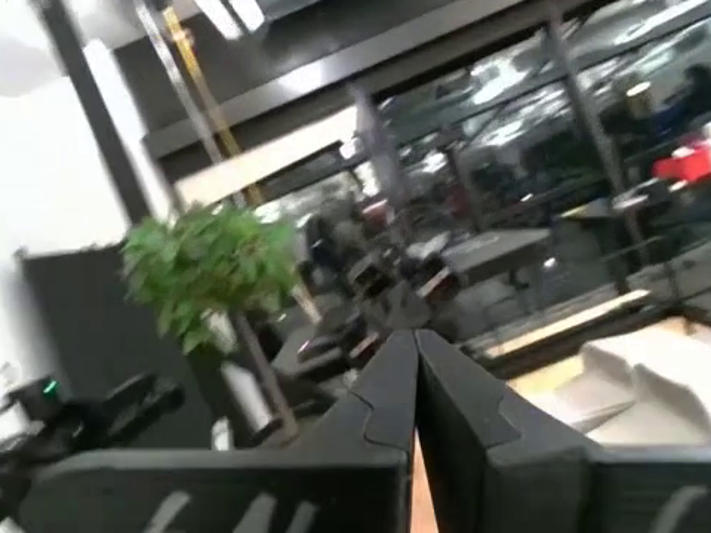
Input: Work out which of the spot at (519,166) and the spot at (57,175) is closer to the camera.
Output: the spot at (57,175)
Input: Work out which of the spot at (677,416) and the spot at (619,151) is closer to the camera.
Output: the spot at (677,416)
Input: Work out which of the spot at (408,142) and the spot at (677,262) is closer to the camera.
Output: the spot at (677,262)
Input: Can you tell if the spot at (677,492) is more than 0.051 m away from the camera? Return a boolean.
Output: false
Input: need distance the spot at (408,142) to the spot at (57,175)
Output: 2.65 m
